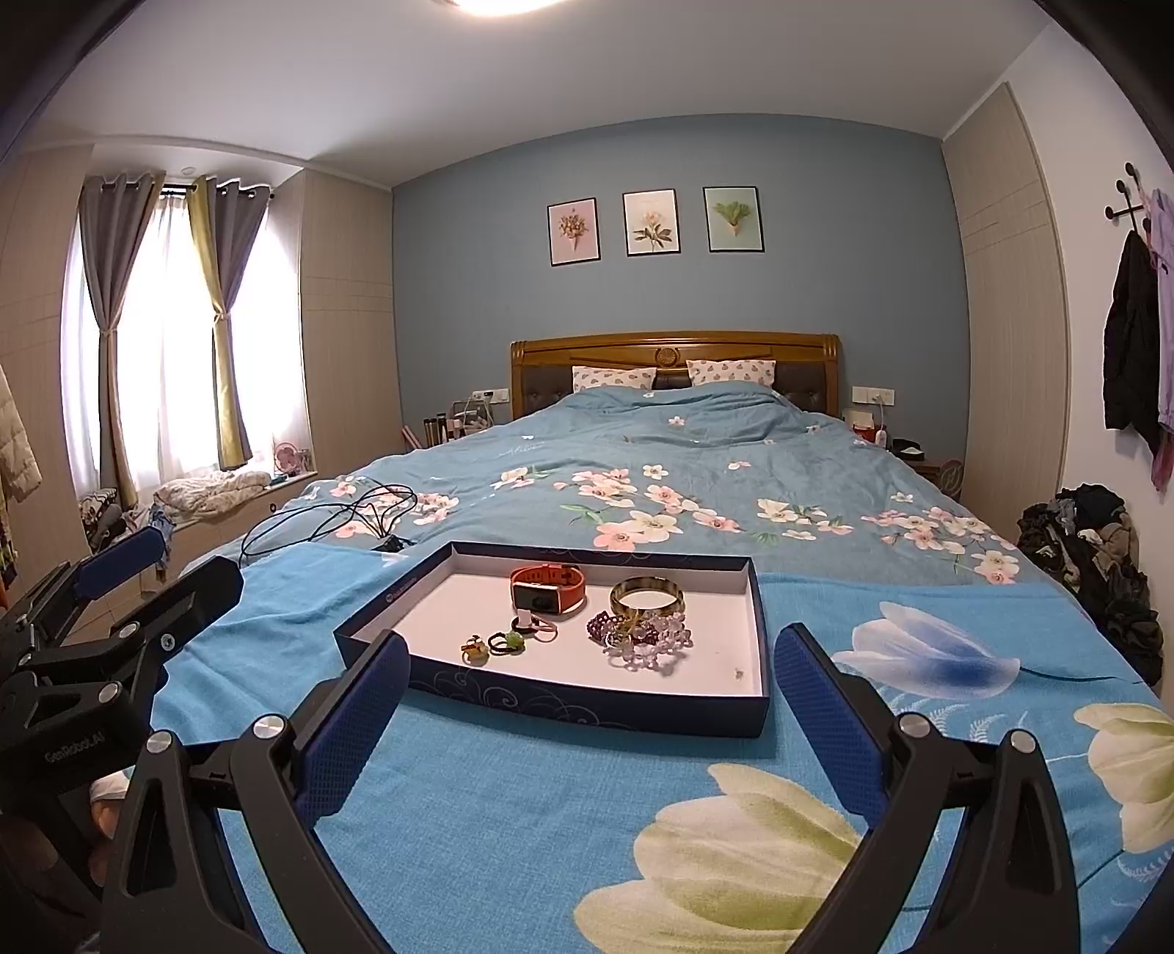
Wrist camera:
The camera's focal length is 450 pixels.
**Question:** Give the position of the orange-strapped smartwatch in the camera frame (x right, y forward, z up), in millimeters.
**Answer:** (-30, 362, -65)

